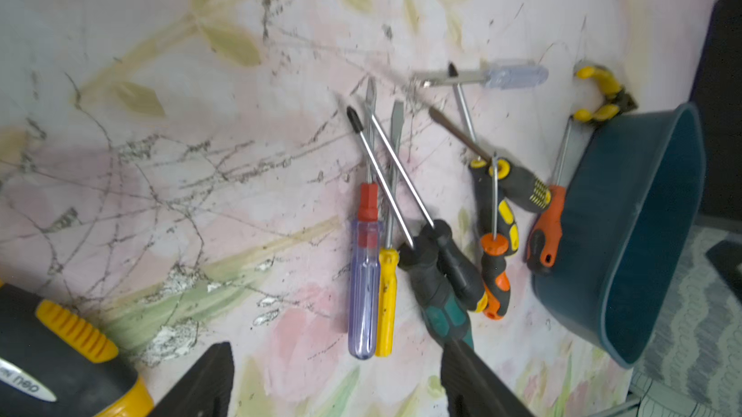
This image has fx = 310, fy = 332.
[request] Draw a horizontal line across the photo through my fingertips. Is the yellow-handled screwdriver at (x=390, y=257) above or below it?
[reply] above
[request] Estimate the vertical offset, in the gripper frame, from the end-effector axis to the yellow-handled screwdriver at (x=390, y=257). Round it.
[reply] 4 cm down
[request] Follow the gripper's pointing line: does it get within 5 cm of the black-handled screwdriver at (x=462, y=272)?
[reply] no
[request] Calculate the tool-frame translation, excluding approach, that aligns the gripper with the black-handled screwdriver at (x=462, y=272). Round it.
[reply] 9 cm right and 7 cm down
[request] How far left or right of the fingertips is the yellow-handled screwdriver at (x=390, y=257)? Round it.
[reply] 3 cm right
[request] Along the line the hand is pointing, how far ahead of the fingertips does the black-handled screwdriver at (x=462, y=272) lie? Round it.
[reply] 12 cm
